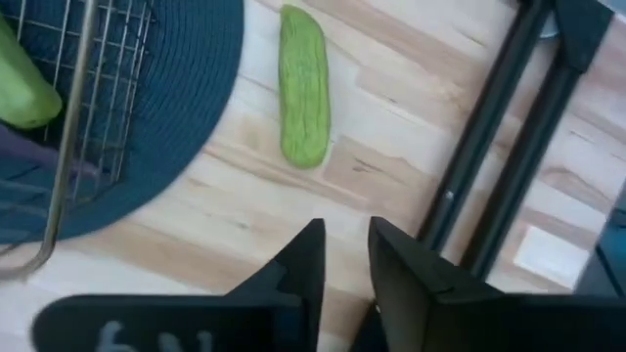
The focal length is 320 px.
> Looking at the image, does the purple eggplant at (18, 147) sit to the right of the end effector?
no
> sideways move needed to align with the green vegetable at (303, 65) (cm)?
left 2.1
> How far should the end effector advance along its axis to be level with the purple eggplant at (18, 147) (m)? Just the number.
0.118
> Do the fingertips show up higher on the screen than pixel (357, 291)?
yes
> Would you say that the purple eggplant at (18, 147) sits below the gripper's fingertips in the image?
no
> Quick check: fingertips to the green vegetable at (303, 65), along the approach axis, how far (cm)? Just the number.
15.3
